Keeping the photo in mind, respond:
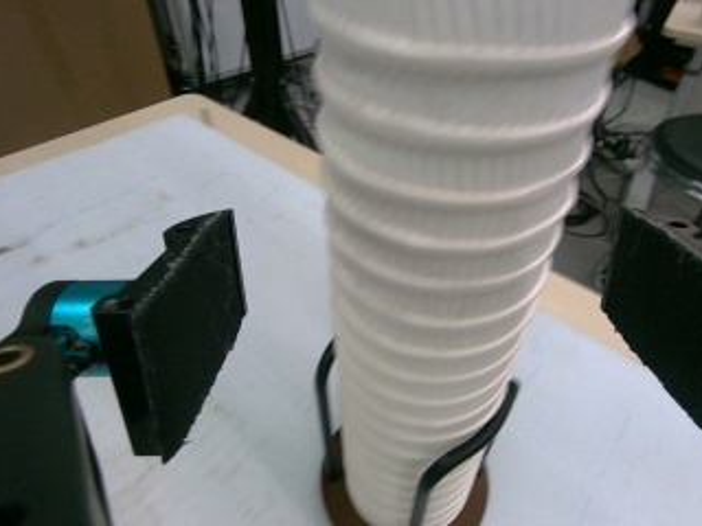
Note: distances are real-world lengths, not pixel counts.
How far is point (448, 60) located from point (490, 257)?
0.055 meters

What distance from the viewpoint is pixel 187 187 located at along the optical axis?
0.563 meters

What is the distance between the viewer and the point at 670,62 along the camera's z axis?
2.275 metres

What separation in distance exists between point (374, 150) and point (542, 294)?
366 millimetres

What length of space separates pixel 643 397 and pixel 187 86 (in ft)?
6.851

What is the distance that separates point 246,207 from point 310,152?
13.9 centimetres

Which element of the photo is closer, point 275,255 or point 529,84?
point 529,84

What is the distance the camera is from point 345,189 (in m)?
0.131

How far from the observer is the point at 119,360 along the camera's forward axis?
7.0 cm

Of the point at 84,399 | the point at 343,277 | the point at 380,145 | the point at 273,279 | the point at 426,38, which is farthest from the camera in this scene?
the point at 273,279

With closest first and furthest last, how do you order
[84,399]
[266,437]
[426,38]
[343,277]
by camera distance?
1. [426,38]
2. [343,277]
3. [266,437]
4. [84,399]

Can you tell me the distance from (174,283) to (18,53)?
78.71 inches

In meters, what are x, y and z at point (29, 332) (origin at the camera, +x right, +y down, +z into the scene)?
(-0.050, 0.011, 0.078)

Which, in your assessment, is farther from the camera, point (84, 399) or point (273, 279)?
point (273, 279)

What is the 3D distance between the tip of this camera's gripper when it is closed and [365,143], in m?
0.038

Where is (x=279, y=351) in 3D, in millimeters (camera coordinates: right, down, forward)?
(-56, 71, 387)

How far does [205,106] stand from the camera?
736 millimetres

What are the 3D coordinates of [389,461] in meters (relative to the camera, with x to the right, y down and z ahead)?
(0.017, 0.088, 0.211)

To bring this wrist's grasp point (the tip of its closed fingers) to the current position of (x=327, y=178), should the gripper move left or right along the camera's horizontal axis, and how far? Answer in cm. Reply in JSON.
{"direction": "left", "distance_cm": 2.4}

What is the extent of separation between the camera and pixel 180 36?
6.324 feet

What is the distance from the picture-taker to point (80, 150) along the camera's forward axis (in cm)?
62.5

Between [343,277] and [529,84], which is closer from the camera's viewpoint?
[529,84]

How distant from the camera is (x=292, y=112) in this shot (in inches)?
61.39

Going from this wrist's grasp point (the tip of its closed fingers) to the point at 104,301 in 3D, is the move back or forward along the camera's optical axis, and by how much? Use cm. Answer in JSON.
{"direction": "back", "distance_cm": 3.8}

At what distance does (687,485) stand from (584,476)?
0.222ft

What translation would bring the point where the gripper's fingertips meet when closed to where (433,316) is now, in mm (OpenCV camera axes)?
(8, 10, 32)

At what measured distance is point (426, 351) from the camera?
153mm
